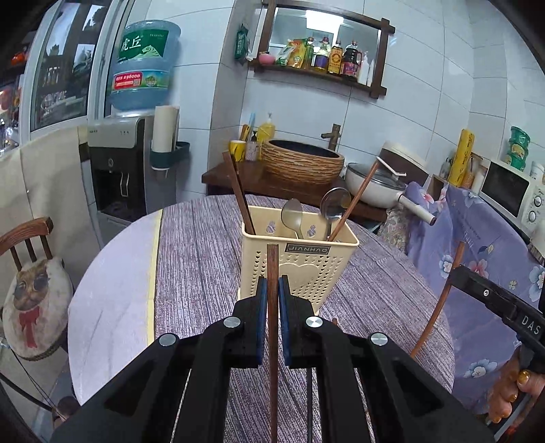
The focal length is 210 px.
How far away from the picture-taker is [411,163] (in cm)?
84.3

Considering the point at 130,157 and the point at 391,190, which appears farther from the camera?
the point at 391,190

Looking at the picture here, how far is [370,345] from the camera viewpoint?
0.200ft

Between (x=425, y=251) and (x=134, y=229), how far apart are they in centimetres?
101.1

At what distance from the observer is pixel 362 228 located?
62.5 centimetres

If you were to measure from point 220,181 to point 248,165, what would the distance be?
0.240 m

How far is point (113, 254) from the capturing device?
0.335 m

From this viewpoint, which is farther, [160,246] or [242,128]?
[242,128]

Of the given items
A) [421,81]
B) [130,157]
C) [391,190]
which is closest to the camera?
[130,157]

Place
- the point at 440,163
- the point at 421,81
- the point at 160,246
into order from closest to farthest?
the point at 160,246, the point at 421,81, the point at 440,163

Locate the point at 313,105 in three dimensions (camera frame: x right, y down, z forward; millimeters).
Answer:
(223, -685, 1006)

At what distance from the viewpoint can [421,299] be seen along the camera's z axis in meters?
0.379

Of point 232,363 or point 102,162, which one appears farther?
point 102,162

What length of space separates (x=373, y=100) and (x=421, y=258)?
2.898ft

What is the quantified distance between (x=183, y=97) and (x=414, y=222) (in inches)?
43.54

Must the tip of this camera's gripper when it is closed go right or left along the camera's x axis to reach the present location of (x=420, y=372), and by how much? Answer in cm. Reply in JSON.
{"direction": "right", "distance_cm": 4.8}

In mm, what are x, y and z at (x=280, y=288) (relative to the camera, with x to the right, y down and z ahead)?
(4, 31, 108)

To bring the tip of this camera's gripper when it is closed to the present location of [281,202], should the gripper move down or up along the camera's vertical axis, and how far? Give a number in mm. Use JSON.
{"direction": "up", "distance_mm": 119}

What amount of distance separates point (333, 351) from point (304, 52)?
1.204 metres

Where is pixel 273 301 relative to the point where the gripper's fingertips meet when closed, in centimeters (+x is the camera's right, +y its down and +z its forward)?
(0.1, 0.6, -1.7)

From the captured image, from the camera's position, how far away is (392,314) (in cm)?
33.4

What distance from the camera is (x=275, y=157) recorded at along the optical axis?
804mm

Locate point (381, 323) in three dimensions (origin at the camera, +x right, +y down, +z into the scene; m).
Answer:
(0.198, 0.173, 0.316)

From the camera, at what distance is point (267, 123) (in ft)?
3.420

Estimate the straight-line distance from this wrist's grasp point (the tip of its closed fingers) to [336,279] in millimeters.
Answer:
169

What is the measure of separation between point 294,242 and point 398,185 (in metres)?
0.744

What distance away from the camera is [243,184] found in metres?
0.800
